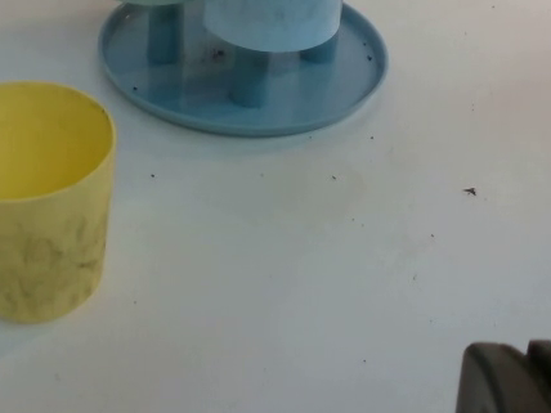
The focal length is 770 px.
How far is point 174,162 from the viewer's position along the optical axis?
1.378 feet

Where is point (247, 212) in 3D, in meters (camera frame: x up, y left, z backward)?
(-0.003, 0.014, -0.397)

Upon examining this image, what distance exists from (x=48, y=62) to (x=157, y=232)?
166 millimetres

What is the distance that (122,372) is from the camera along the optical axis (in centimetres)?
31.9

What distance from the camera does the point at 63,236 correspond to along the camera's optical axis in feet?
0.952

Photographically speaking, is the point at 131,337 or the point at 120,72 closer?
the point at 131,337

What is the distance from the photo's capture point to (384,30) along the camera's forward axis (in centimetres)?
55.0

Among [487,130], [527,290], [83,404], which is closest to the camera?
[83,404]

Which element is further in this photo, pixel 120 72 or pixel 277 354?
pixel 120 72

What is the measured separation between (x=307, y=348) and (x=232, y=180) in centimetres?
11.2

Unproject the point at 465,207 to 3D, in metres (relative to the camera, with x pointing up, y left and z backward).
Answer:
(-0.001, -0.099, -0.420)

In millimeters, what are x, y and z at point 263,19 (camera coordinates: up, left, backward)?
(97, 6, -405)

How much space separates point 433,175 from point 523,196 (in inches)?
1.89

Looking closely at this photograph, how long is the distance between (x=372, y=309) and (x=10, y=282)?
0.161m

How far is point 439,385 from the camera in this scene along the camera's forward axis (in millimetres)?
334

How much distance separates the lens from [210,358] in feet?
1.081

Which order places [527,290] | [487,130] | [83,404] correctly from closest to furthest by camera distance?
[83,404]
[527,290]
[487,130]

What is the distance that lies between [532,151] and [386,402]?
0.678 ft

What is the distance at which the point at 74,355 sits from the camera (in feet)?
1.057

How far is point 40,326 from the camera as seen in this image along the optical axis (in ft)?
1.084

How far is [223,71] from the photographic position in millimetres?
491

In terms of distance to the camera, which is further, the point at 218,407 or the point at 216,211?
the point at 216,211

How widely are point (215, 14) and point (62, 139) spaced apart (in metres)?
0.133
